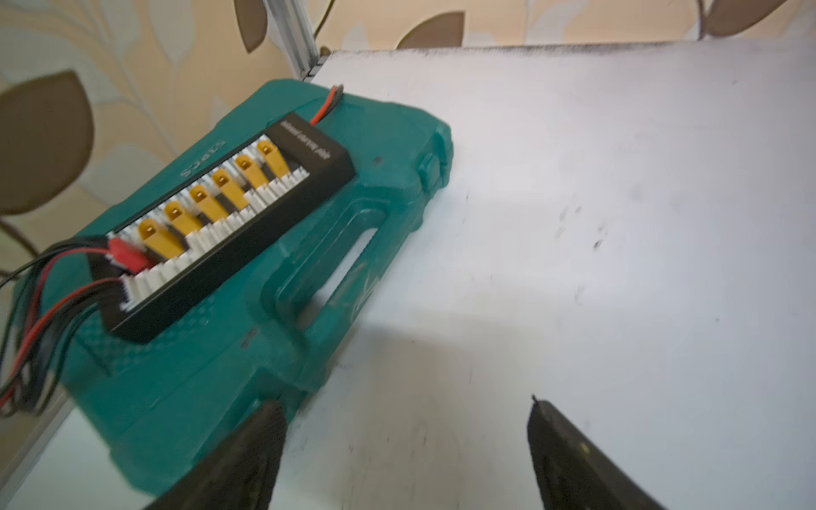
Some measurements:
Which way is the teal case at x=265, y=265, left or right of the gripper jaws?
left
depth from camera for the teal case at x=265, y=265
(Unit: millimeters)
155
Where is the teal case at x=265, y=265 vertically relative to where my hand is pointing, in the wrist camera image in millimeters? Use signs: + is down.
-13
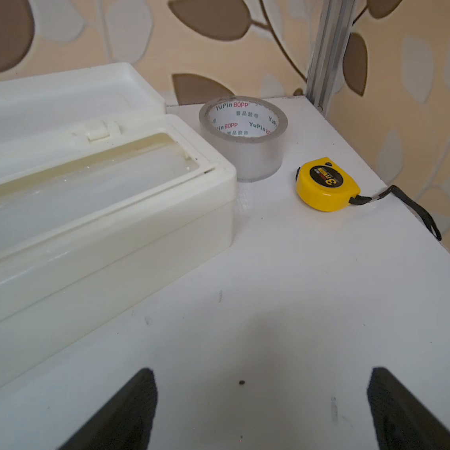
Which way is the yellow tape measure at x=327, y=183, left or right of the gripper jaws?
right
depth from camera for the yellow tape measure at x=327, y=183
(Unit: millimeters)
275
Where is the yellow tape measure at x=327, y=183 vertically relative to where my hand is pointing, in the wrist camera image in millimeters? Positive means down.
-8
